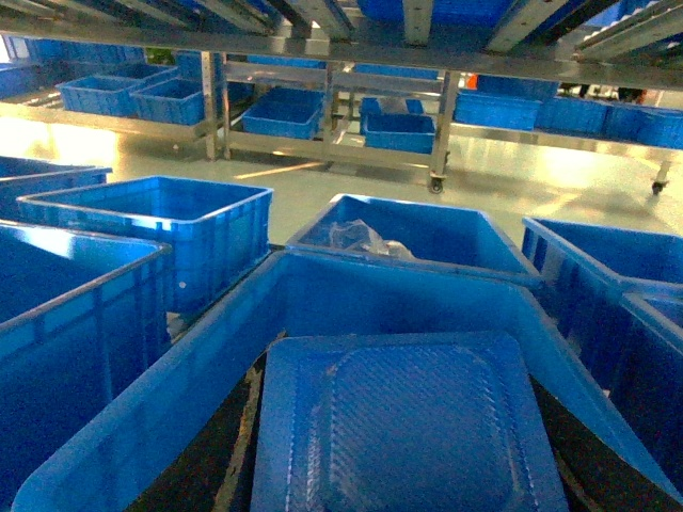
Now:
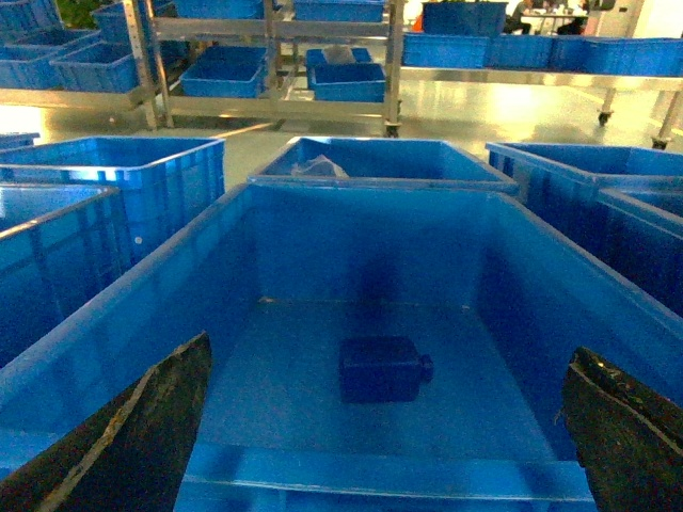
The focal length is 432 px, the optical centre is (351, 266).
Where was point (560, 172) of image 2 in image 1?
[589, 267]
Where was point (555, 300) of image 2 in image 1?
hidden
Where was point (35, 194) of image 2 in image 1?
[102, 244]
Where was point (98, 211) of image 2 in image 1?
[151, 268]
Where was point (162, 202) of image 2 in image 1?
[208, 252]
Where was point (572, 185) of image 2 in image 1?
[598, 283]
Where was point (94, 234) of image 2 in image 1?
[145, 288]
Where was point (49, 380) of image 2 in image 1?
[93, 461]
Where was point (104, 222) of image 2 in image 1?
[154, 277]
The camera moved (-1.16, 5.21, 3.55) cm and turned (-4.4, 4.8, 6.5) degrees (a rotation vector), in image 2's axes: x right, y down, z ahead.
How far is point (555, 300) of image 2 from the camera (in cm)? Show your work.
Match in image 1: hidden, so can't triangulate
Depth ≈ 35.3 cm
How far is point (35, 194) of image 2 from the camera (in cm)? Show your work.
Match in image 1: (102, 244)
Lens distortion: small
Without the rotation = (102, 244) rotated by (4.4, -4.8, -6.5) degrees = (47, 241)
Disparity in y = 241 - 194 = 47 px
Pixels from centre = 241 - 266 = -25 px
Depth = (focal length * move down - pixels from centre * move ahead) / disparity = (432 * 5.21 - (-25) * 3.55) / 47 = (2250.72 - (-88.75)) / 47 = 2339.47 / 47 = 49.8 cm
